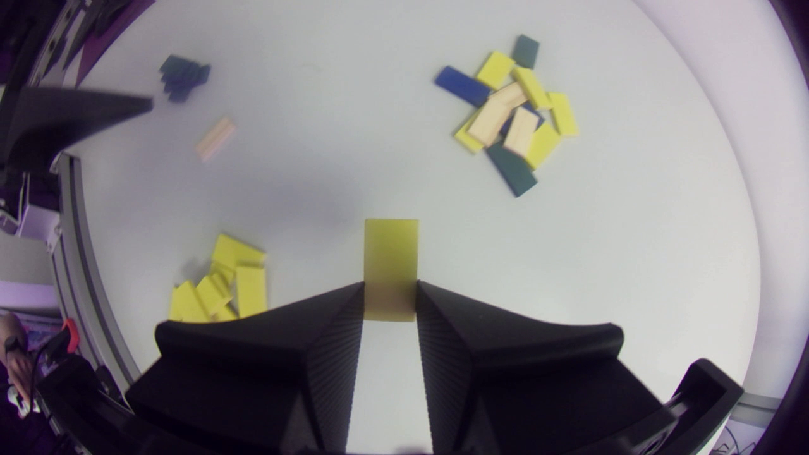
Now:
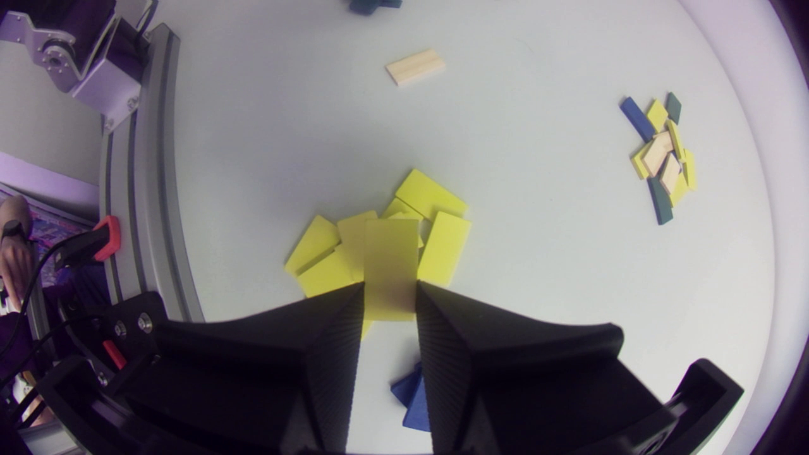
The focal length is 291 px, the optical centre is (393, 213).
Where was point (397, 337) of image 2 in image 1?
hidden
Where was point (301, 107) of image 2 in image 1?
[152, 203]
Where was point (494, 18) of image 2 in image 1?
[284, 52]
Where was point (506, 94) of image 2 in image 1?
[290, 130]
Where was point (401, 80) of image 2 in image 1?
[205, 156]
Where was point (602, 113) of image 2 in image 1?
[406, 100]
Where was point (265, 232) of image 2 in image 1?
[154, 305]
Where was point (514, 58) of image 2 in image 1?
[299, 87]
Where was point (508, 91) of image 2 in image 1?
[292, 126]
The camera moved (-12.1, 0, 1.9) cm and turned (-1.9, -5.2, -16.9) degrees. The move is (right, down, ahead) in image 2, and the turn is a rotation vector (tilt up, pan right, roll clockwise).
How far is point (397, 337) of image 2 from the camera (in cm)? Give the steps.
In image 1: hidden, so can't triangulate
Estimated depth ≈ 16.8 cm
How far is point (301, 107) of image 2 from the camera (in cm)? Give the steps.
In image 1: (152, 203)
Lens distortion: too large to triangulate
Estimated depth ≈ 19.3 cm
